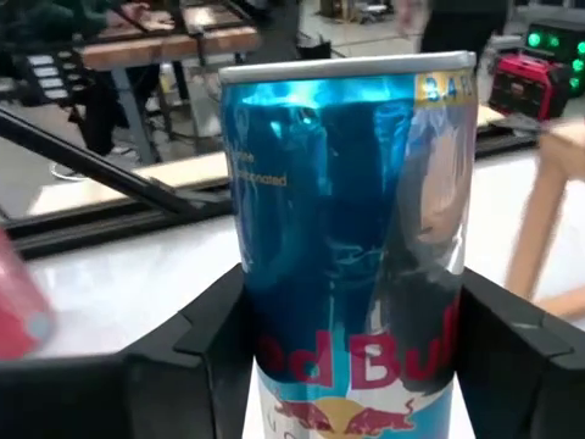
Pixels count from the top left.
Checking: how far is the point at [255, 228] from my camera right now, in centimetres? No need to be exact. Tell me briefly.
Roughly 8 centimetres from the viewpoint.
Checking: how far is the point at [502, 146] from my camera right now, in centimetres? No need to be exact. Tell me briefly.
Roughly 54 centimetres from the viewpoint.
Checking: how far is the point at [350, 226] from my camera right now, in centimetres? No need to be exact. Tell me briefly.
Roughly 7 centimetres from the viewpoint.
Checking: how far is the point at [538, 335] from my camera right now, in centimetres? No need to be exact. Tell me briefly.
Roughly 6 centimetres from the viewpoint.
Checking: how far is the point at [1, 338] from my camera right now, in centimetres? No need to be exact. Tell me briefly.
Roughly 32 centimetres from the viewpoint.
